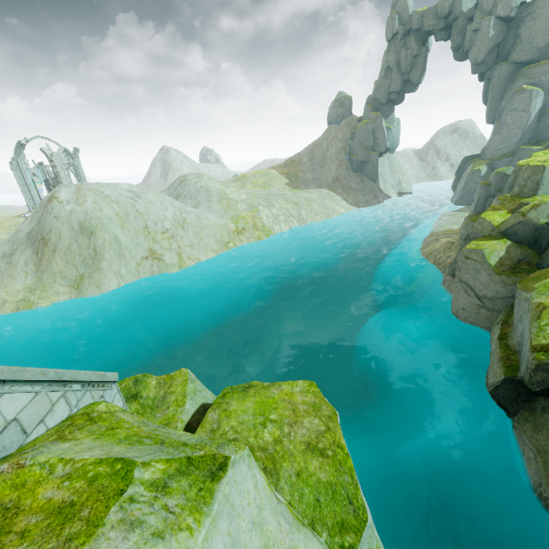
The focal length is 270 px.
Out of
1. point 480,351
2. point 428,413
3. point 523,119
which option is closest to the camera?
point 428,413

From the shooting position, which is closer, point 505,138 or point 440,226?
point 440,226

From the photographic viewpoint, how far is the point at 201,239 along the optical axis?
30500 mm

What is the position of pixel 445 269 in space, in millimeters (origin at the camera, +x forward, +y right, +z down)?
(21000, 13092, -361)

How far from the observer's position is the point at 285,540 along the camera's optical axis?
12.2ft

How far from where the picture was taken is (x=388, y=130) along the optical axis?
164 ft

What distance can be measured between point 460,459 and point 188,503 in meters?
11.7

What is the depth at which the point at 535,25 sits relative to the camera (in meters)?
34.4

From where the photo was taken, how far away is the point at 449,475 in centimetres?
1015

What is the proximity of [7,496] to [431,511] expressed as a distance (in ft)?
40.1

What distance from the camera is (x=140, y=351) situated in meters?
21.4

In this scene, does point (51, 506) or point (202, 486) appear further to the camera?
point (202, 486)

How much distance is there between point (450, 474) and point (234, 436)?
386 inches

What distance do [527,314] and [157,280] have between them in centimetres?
2666

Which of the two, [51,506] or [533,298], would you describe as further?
[533,298]

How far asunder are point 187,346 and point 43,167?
48.2m

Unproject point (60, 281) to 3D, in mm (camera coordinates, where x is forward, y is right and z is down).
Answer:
(23828, -18578, 633)

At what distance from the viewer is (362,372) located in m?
18.4

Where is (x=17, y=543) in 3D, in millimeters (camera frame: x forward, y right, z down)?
(2350, -2199, 2302)

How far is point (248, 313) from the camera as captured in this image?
2689 centimetres

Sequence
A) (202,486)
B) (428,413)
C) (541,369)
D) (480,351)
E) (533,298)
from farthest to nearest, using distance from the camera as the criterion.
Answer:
(480,351), (428,413), (533,298), (541,369), (202,486)

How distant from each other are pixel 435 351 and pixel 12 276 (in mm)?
33339

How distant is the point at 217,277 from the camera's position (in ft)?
92.8
